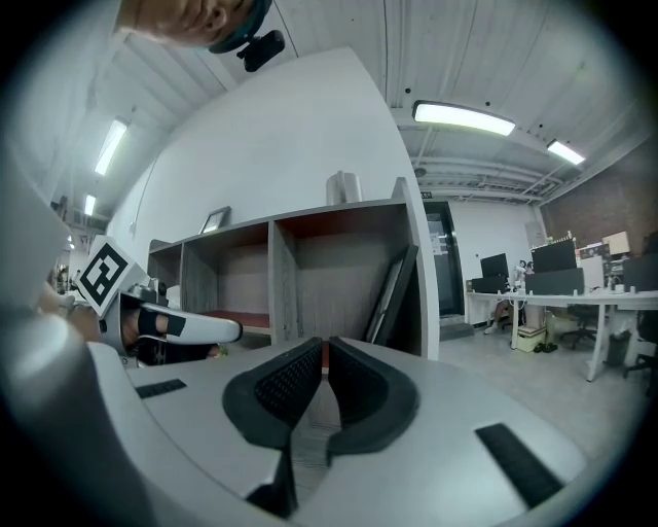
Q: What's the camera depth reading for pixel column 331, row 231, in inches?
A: 14.4 inches.
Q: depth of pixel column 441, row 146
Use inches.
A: 64.2 inches.
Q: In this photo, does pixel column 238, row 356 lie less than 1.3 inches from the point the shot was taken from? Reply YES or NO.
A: NO.
